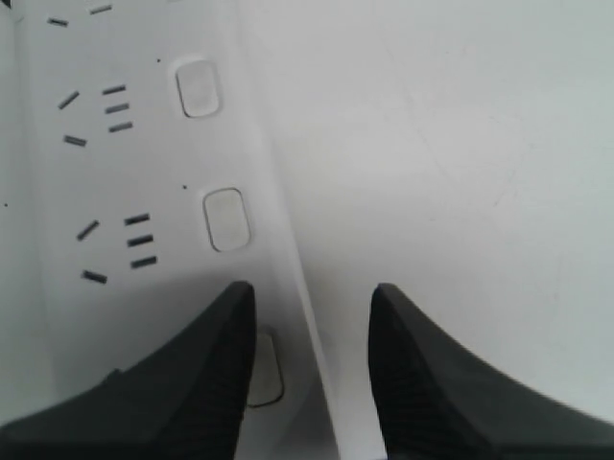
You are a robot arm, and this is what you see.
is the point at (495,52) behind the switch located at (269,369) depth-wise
Yes.
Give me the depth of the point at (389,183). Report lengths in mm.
I'd say 158 mm.
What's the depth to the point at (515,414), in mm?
I'd say 64 mm.
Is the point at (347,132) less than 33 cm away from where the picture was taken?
Yes.
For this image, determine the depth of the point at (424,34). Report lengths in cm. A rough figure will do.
17 cm or so.
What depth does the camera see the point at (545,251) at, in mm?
Around 152 mm.
